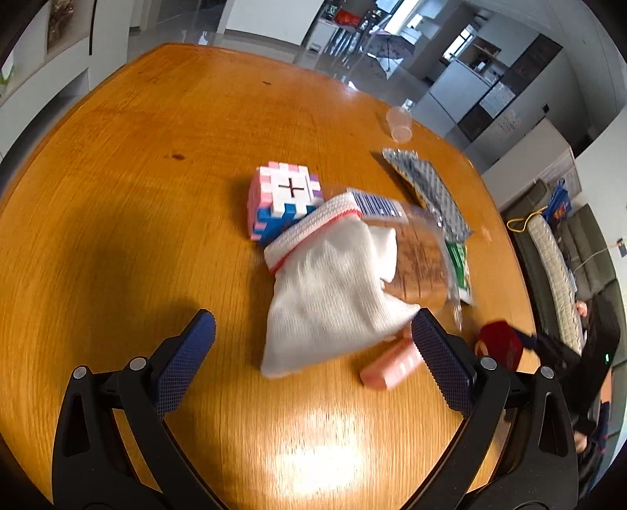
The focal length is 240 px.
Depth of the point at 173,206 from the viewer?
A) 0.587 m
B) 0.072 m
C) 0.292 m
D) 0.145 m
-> D
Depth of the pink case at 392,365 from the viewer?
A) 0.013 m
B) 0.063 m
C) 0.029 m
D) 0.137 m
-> D
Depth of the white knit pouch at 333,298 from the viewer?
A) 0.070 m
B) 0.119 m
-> B
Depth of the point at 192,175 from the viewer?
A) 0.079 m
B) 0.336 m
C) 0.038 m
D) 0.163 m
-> D
